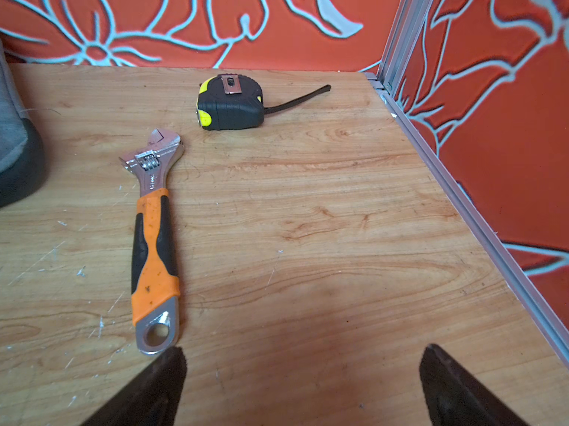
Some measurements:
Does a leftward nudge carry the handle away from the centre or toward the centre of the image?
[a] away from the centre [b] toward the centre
a
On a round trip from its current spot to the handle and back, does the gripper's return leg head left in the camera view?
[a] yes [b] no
b
